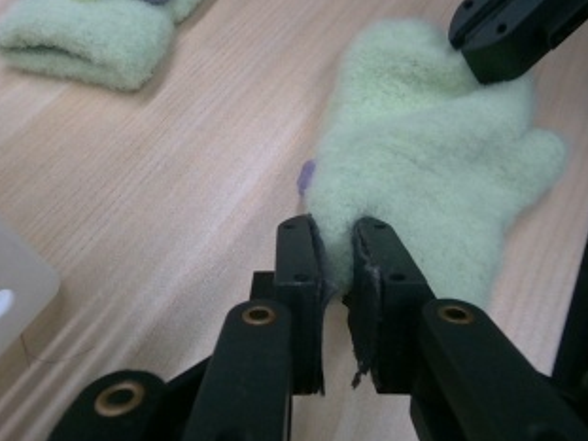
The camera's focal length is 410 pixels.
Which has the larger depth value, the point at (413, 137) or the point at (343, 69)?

point at (343, 69)

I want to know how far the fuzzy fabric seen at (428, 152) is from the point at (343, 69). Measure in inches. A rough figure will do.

2

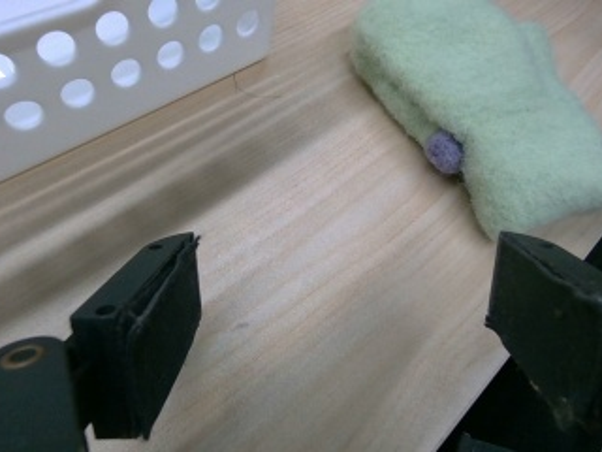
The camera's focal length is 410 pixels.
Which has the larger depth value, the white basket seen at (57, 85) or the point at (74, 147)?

point at (74, 147)

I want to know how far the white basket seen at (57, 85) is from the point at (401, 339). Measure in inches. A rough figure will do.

5

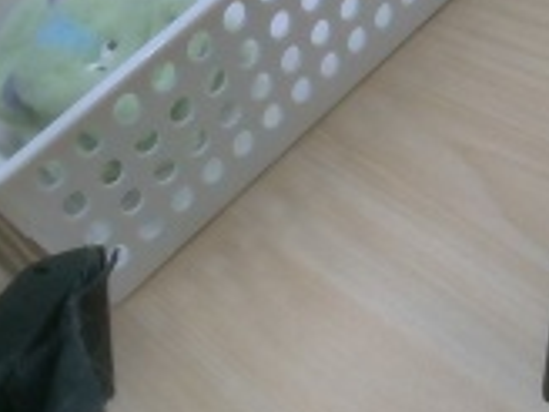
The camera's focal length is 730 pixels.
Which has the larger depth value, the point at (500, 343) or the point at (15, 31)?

point at (15, 31)

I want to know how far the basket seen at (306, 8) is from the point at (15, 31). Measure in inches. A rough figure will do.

5

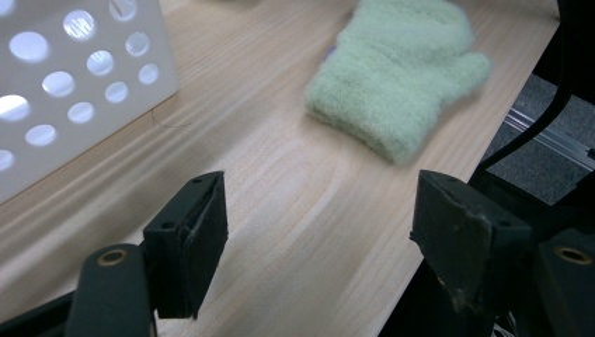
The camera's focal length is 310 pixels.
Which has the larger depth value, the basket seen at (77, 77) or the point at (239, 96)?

point at (239, 96)

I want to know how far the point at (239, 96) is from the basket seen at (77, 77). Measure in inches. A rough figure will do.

3

